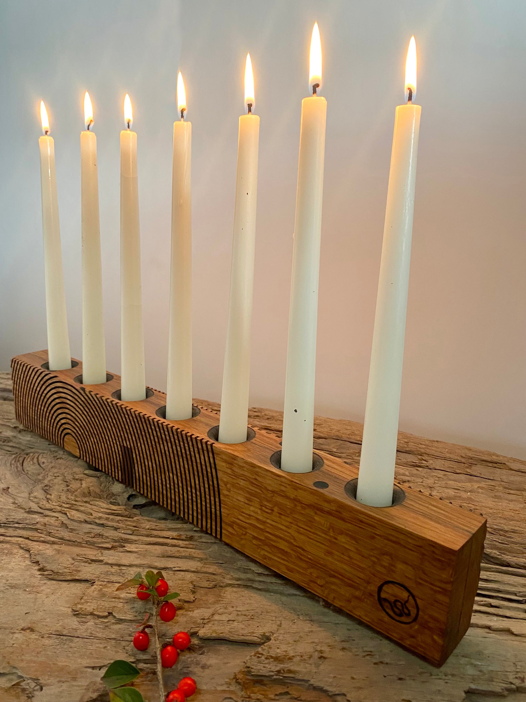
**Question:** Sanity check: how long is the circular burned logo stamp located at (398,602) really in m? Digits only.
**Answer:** 0.030

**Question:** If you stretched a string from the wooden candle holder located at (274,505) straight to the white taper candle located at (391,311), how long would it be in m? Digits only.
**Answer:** 0.156

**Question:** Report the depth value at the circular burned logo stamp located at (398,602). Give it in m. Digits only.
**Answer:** 0.487

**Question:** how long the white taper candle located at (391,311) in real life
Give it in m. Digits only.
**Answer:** 0.272

